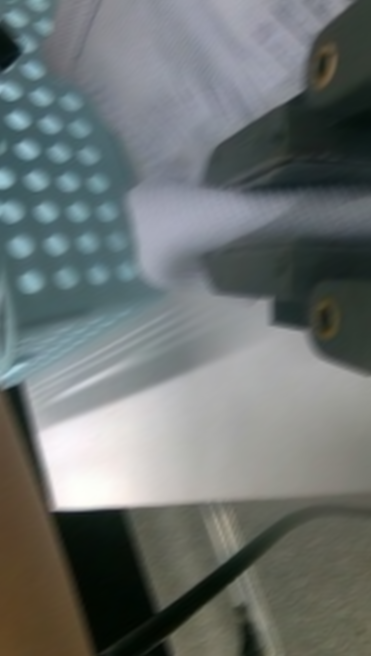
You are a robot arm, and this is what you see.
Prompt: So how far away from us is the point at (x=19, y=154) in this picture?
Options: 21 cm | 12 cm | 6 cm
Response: 21 cm

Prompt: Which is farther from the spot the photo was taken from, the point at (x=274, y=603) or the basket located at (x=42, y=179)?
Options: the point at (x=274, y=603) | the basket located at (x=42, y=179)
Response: the point at (x=274, y=603)

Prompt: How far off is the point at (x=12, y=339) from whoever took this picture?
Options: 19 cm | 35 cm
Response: 19 cm

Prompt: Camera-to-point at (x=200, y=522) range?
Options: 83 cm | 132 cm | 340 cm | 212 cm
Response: 132 cm

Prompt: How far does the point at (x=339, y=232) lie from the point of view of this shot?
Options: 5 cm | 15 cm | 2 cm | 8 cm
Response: 8 cm

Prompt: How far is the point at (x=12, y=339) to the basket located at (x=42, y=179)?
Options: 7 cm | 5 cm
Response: 7 cm

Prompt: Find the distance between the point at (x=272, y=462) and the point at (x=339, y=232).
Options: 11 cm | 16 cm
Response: 16 cm

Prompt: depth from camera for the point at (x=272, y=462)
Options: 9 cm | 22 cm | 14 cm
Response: 22 cm

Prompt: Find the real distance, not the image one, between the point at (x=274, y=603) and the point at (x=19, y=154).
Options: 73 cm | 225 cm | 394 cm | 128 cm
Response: 128 cm

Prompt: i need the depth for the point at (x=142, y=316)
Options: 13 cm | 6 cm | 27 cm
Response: 27 cm

